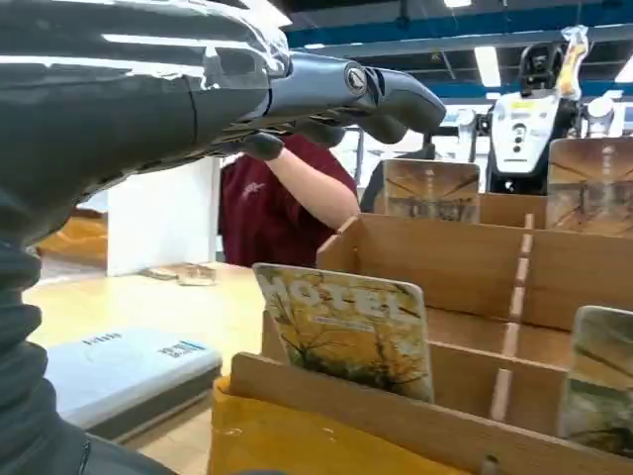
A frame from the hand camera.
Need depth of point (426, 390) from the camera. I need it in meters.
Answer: 0.116m.
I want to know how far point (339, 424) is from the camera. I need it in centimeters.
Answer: 12.3cm.
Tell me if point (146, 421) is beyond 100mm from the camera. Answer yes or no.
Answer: Yes.
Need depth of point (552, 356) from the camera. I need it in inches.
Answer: 6.3in.
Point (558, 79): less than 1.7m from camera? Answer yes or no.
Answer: Yes.
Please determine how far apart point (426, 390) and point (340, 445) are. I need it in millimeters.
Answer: 30mm.
